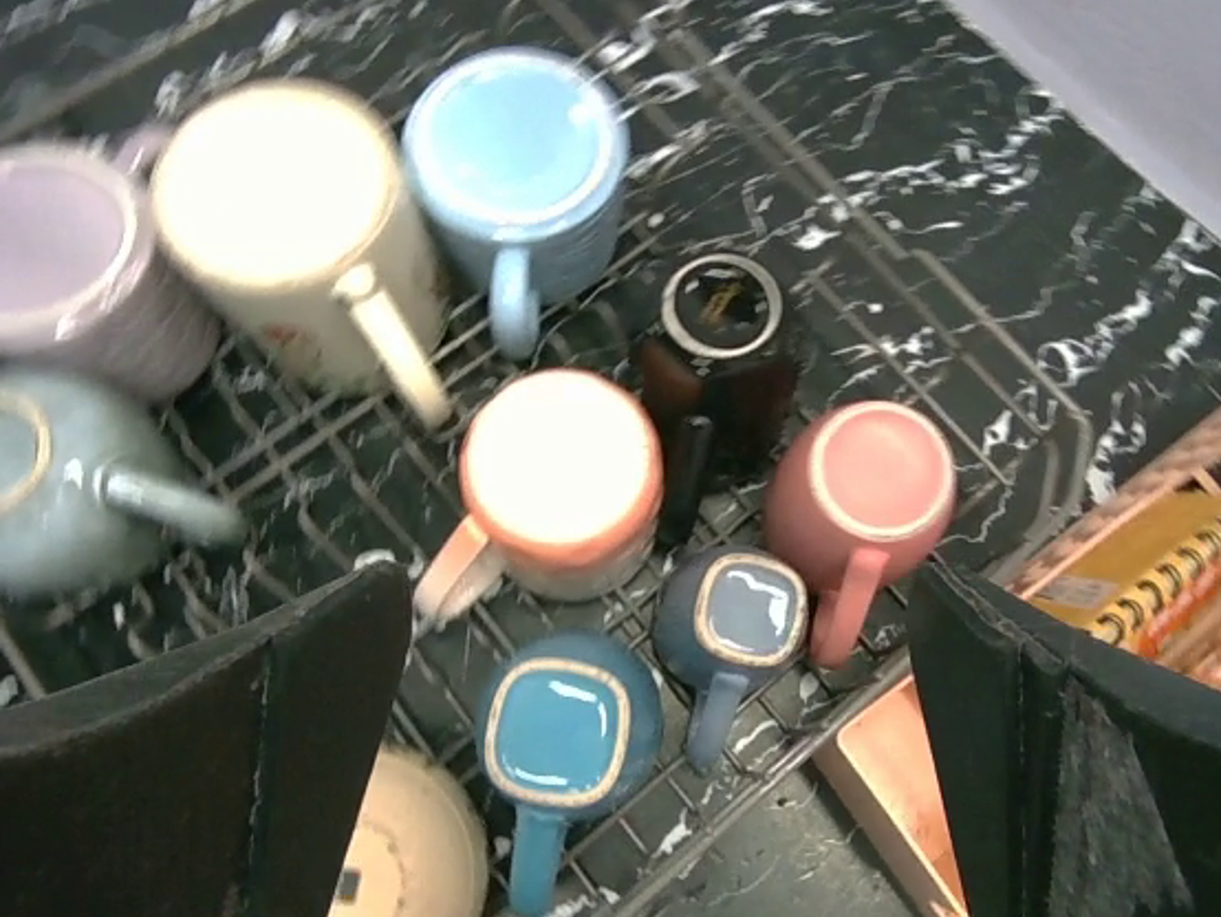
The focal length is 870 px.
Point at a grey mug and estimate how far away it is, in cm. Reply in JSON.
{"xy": [95, 483], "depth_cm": 34.9}
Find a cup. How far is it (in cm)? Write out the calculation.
Location: (281, 201)
Edge pixels: (240, 86), (350, 391)
Size in the image = √((350 − 240)² + (391 − 86)²) = 324 px
Physical size ≈ 14.2 cm
Depth = focal length × physical size ÷ size in the image = 870 × 14.2 ÷ 324 = 38.1 cm
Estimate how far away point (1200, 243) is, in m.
0.52
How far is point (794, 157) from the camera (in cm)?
52.0
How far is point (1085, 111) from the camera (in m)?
0.54
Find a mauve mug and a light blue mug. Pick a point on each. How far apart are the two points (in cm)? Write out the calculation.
Mauve mug: at (95, 305), depth ≈ 36.4 cm
Light blue mug: at (516, 150), depth ≈ 39.9 cm
Difference across the image ≈ 18.8 cm
Depth difference = 39.9 − 36.4 = 3.5 cm
Total distance = √(difference across the image² + depth difference²) = √(18.8² + 3.5²) = 19.1 cm
